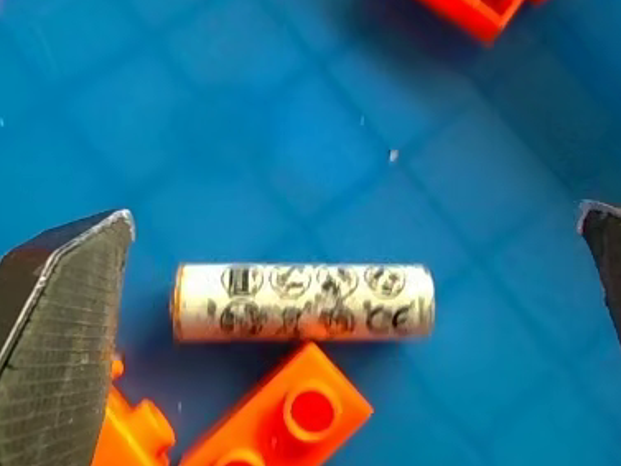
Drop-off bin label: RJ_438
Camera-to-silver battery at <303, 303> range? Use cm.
It's about 11.6 centimetres away.
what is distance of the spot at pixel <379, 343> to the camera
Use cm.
It's roughly 13.0 centimetres from the lens.
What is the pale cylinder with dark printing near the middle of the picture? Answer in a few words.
A battery
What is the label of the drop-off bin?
The drop-off bin's label is RJ_438.
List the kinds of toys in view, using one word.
Bricks
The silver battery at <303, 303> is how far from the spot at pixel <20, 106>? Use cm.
~7.1 centimetres
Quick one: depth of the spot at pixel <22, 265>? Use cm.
Close to 7.2 centimetres.
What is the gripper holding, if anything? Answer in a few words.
Nothing, its jaws are open
